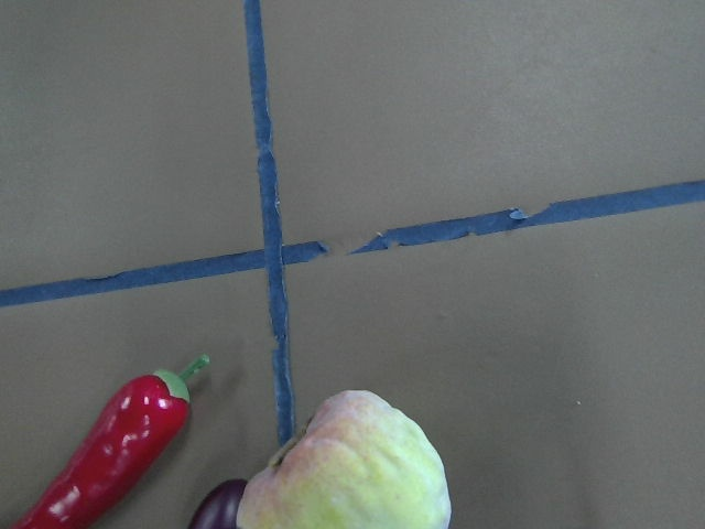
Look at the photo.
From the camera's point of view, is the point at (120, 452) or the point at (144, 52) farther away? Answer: point at (144, 52)
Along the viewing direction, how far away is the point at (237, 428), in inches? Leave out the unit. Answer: 9.9
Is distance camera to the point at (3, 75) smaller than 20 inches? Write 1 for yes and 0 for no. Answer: 1
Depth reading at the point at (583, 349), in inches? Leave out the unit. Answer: 9.1
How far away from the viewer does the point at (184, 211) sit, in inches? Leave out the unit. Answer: 11.1
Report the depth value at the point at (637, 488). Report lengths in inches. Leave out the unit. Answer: 8.5
